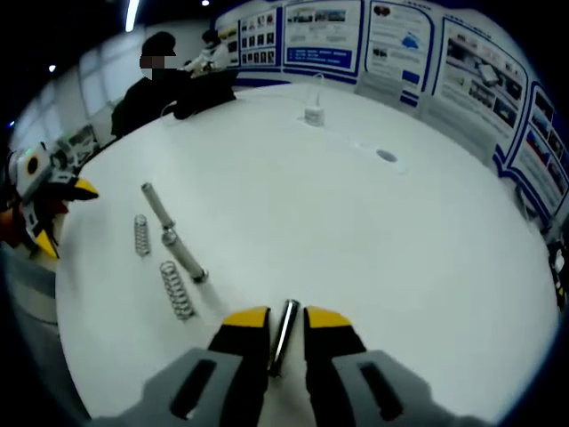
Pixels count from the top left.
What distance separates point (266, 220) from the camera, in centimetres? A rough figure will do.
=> 18 cm
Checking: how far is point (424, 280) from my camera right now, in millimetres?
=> 140 mm
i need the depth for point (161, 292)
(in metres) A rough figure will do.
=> 0.13 m
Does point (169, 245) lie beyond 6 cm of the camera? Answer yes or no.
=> yes
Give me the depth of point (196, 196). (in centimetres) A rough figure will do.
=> 21 cm
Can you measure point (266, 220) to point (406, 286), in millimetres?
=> 150 mm
